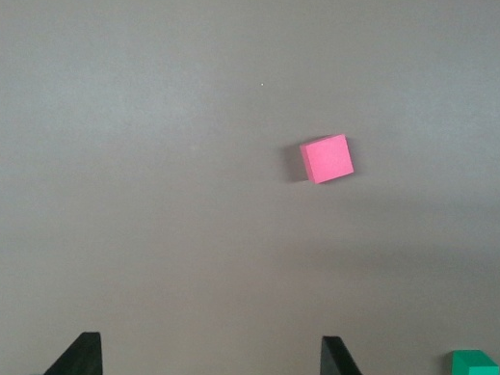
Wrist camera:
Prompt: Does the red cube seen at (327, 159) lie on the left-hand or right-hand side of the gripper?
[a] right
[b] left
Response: [a] right

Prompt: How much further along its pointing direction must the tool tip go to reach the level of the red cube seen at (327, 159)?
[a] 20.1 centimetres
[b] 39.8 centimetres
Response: [b] 39.8 centimetres

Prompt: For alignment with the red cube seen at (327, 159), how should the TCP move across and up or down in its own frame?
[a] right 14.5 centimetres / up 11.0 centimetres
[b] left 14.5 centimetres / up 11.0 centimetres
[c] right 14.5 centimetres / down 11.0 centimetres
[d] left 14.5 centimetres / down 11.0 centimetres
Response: [a] right 14.5 centimetres / up 11.0 centimetres

